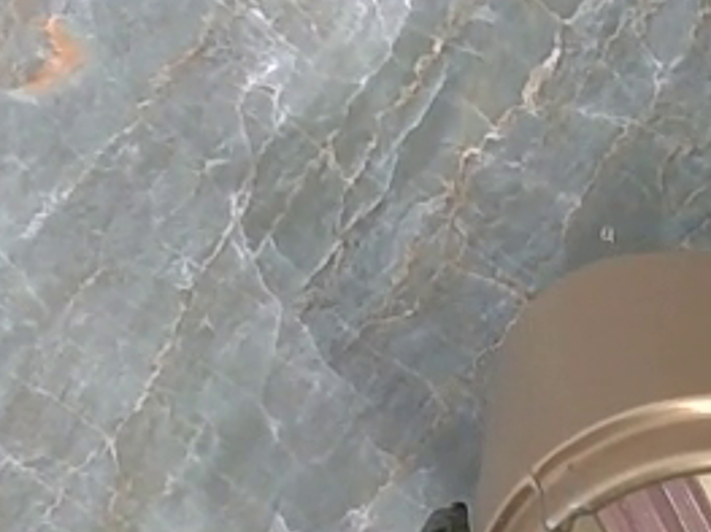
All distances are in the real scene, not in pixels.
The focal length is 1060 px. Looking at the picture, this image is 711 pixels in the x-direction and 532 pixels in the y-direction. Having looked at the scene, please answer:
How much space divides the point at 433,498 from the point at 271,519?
0.126ft

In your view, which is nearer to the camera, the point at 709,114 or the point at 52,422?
the point at 709,114

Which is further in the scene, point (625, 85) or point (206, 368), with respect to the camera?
point (206, 368)

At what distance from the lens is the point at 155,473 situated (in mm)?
247

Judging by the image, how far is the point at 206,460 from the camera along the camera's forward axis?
24.2 cm

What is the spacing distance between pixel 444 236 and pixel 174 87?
69mm

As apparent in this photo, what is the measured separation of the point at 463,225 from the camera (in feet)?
0.727

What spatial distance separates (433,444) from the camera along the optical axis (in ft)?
0.734

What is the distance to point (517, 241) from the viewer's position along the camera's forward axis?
218 mm

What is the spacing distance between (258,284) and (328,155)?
0.105 feet

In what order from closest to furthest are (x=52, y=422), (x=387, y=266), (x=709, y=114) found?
(x=709, y=114)
(x=387, y=266)
(x=52, y=422)

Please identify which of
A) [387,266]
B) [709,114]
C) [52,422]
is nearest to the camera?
[709,114]

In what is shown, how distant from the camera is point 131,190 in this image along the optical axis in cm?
24.8

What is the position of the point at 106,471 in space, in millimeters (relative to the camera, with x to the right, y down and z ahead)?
(-57, 48, 251)

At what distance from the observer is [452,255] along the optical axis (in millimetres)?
222

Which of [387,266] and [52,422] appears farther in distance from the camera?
[52,422]

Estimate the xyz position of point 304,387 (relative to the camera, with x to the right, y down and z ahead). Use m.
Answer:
(-0.011, 0.027, 0.234)

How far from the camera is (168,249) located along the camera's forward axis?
24.5 centimetres

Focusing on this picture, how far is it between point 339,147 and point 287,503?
0.079 m

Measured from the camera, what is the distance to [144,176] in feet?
0.809

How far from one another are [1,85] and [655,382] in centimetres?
20.3

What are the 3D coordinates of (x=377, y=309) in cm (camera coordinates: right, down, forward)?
(0.5, 0.9, 22.8)

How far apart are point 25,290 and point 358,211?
3.27 inches
